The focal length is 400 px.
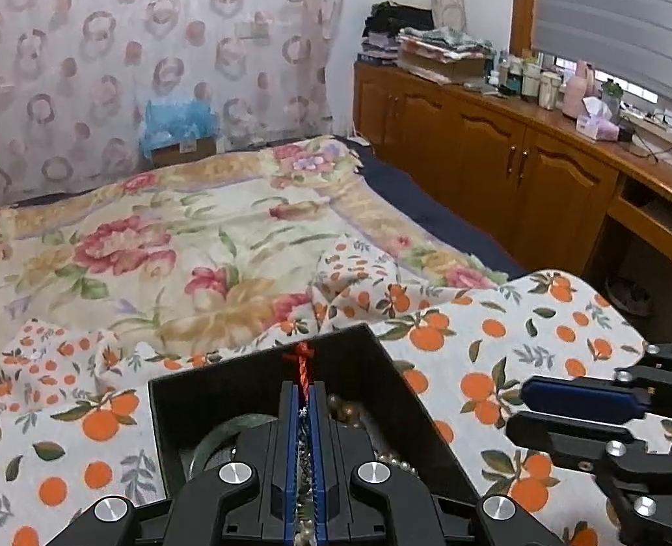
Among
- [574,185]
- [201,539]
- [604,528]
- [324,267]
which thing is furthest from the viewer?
[574,185]

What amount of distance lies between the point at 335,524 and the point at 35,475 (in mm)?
235

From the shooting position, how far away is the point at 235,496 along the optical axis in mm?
69

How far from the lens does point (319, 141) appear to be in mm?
1397

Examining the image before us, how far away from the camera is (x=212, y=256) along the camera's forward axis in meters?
0.86

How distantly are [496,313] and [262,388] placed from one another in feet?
0.70

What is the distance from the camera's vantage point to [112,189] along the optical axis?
1119 millimetres

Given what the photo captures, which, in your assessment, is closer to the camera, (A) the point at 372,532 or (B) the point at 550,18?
(A) the point at 372,532

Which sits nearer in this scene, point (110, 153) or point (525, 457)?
point (525, 457)

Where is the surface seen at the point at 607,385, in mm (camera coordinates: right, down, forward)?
(118, 46, 138)

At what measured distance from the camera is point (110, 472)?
0.19 meters

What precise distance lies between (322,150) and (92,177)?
1182 millimetres

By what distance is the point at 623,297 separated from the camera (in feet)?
3.92

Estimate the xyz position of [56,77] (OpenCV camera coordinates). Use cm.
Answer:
(-122.3, -91.0, 131.2)

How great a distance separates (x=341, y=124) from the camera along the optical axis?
2181 mm

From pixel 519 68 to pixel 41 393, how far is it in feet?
6.49

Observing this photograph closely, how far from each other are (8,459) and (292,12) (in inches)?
81.05

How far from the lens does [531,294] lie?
35.2 cm

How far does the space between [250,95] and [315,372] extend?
75.38 inches

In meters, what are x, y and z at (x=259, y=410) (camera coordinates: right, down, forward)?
(-0.045, 0.082, 0.225)

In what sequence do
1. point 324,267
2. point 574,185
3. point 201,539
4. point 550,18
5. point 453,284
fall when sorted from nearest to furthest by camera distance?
point 201,539
point 324,267
point 453,284
point 574,185
point 550,18

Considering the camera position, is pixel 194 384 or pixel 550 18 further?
pixel 550 18

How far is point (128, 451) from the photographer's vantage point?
0.20 m
